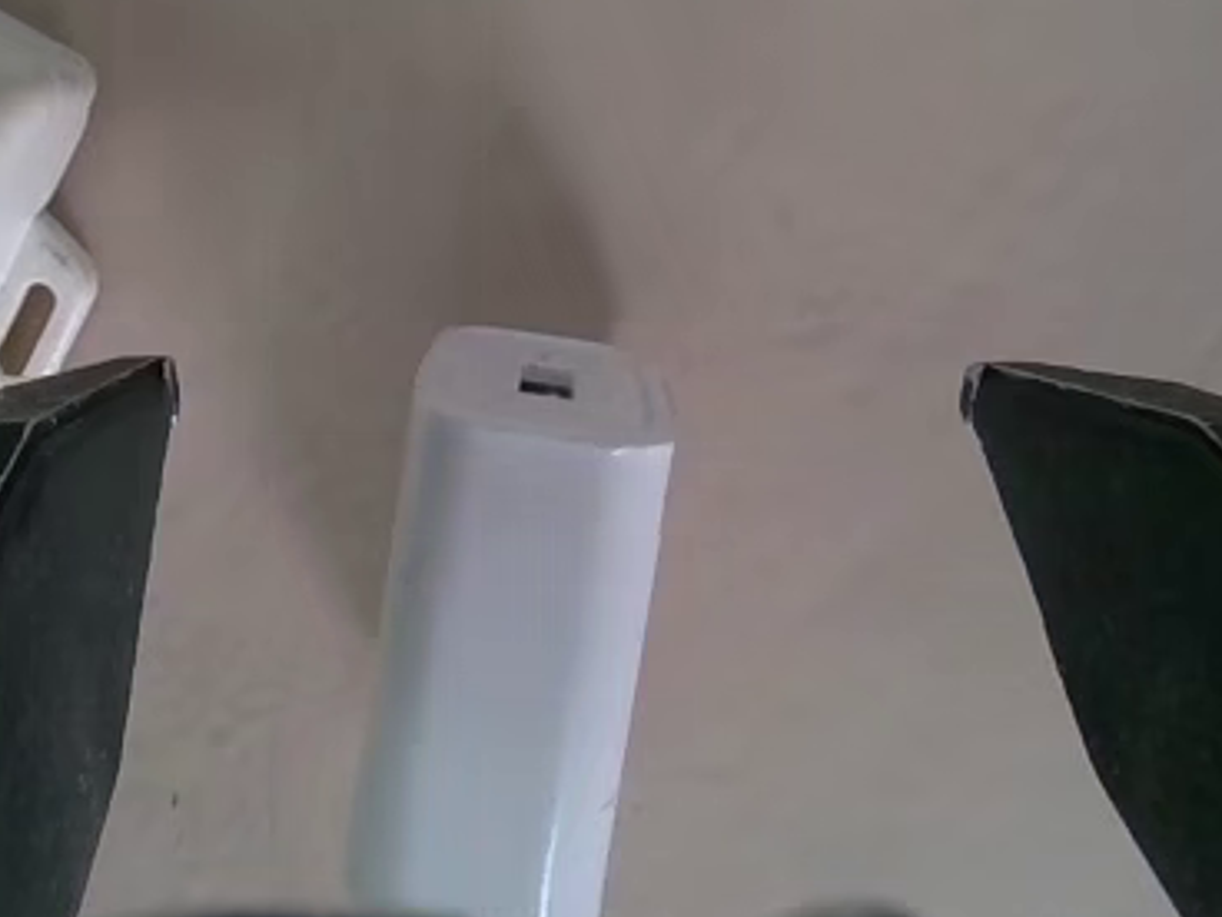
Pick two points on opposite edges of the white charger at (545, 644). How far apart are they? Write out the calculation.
Physical span ≈ 2.3 cm
Endpoints: (383, 620), (639, 658)
Apparent span = sqrt((639 - 383)^2 + (658 - 620)^2) = 259 px
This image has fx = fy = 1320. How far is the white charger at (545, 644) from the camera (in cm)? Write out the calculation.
Distance from the camera = focal length * physical span / apparent span = 1320 * 2.3 / 259 = 11.7 cm
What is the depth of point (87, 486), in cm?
8.3
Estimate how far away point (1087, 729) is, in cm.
8.8
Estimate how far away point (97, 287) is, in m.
0.144
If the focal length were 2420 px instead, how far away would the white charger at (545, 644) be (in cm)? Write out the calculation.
Distance from the camera = focal length * physical span / apparent span = 2420 * 2.3 / 259 = 21.5 cm
